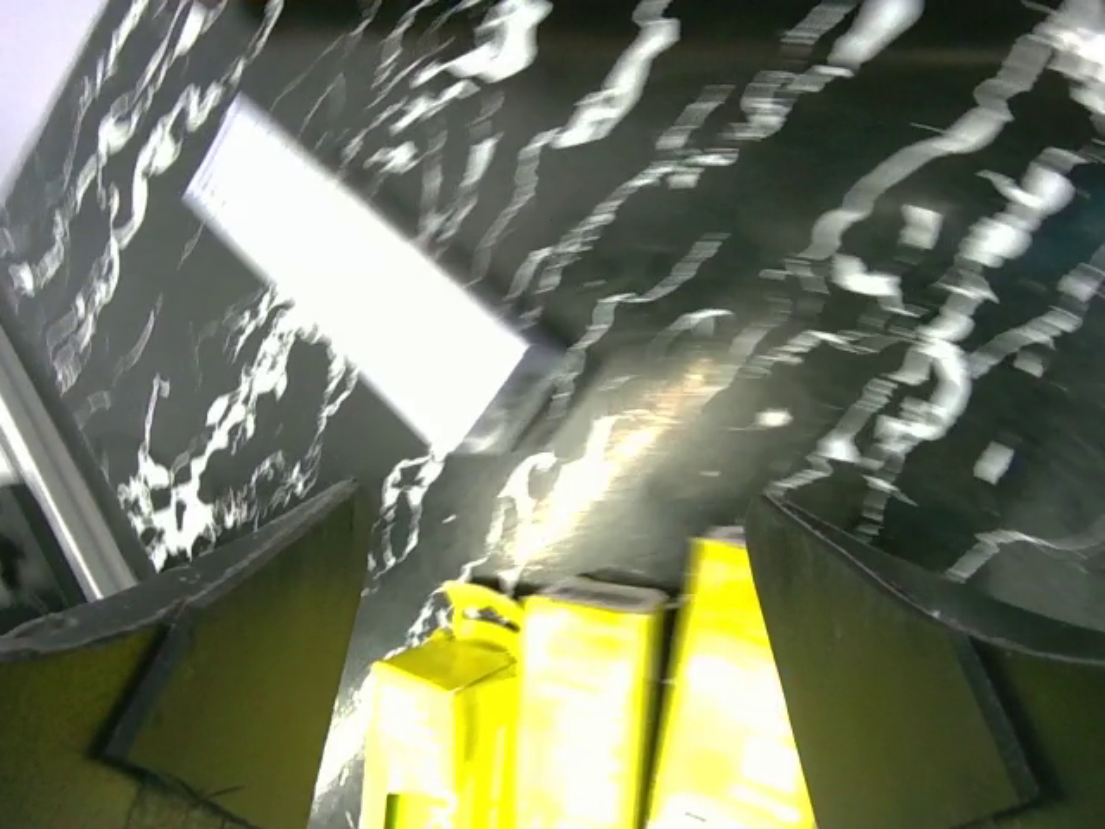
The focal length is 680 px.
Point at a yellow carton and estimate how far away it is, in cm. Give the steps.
Location: (589, 631)
Opposite edges: (521, 700), (650, 714)
Size in pixels = √((650 − 521)² + (714 − 700)²) = 130 px
Actual size ≈ 3.8 cm
Depth = focal length × actual size ÷ size in pixels = 680 × 3.8 ÷ 130 = 19.9 cm
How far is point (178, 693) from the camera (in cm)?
7.8
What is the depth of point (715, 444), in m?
0.215
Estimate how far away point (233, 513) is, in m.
0.307
